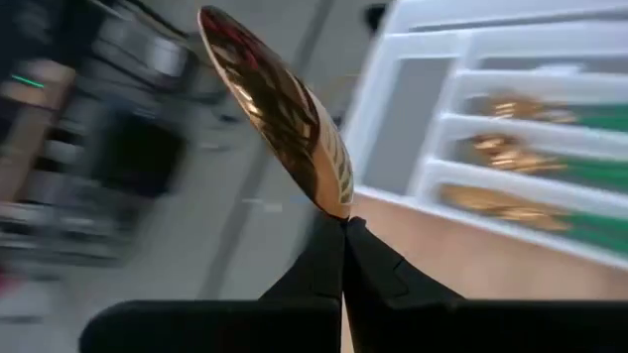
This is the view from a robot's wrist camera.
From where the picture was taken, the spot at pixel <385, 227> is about 43 cm away.
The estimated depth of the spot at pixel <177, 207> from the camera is 225 cm.
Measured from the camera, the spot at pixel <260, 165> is 188 cm away.
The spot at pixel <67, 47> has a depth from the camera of 224 cm.
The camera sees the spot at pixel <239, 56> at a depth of 9 cm.
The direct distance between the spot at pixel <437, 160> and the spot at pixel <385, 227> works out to 12 cm.
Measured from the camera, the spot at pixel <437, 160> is 38 cm away.
